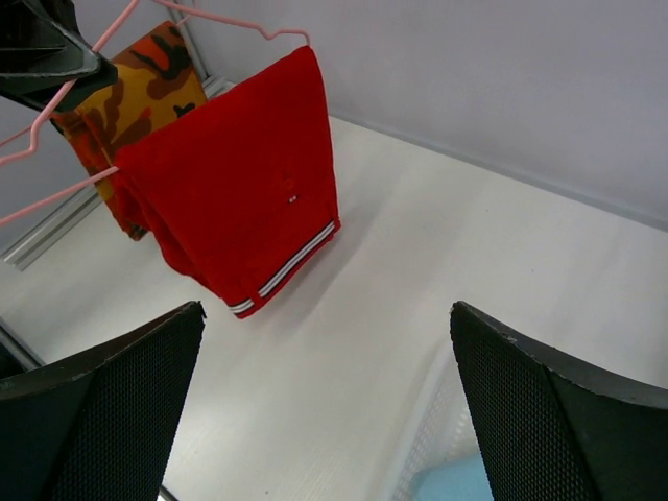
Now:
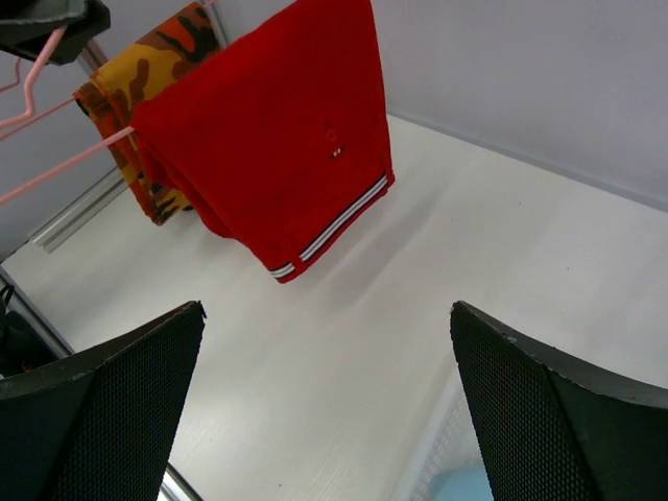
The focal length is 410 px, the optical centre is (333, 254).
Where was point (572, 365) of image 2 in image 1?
on the gripper
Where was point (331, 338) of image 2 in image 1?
[311, 346]
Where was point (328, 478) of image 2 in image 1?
[313, 483]
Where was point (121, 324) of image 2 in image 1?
[100, 340]
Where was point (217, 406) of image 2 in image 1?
[201, 418]
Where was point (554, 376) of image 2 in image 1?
on the gripper
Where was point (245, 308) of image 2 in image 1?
[226, 320]
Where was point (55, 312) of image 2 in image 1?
[30, 331]
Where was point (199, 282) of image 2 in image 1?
[179, 296]
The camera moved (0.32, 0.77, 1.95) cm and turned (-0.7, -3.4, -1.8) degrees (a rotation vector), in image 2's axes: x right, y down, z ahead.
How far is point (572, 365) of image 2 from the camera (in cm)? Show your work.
In image 1: it moves with the camera, so can't triangulate
Estimated depth ≈ 8.9 cm
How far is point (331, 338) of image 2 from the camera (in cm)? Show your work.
In image 1: (311, 346)
Lens distortion: small
Without the rotation = (311, 346) rotated by (0.7, 3.4, 1.8) degrees = (333, 340)
Parallax in x = 333 − 331 = 2 px, too small to triangulate
Estimated depth ≈ 59.0 cm
